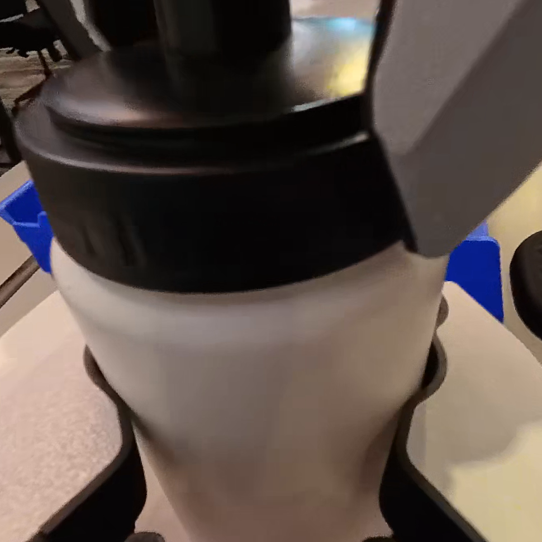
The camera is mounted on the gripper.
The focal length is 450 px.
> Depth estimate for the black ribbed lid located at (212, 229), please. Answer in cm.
Relative to the camera, the black ribbed lid located at (212, 229) sits at a depth of 5.1 centimetres.
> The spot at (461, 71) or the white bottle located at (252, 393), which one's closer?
Of the white bottle located at (252, 393) and the spot at (461, 71), nearest the camera position is the spot at (461, 71).
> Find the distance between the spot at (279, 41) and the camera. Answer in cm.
From the viewpoint of this photo, the spot at (279, 41) is 6.5 centimetres away.
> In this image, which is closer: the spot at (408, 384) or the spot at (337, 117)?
Of the spot at (408, 384) and the spot at (337, 117), the lower depth value goes to the spot at (337, 117).
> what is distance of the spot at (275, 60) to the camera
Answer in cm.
In camera coordinates, the spot at (275, 60) has a depth of 6.1 centimetres.
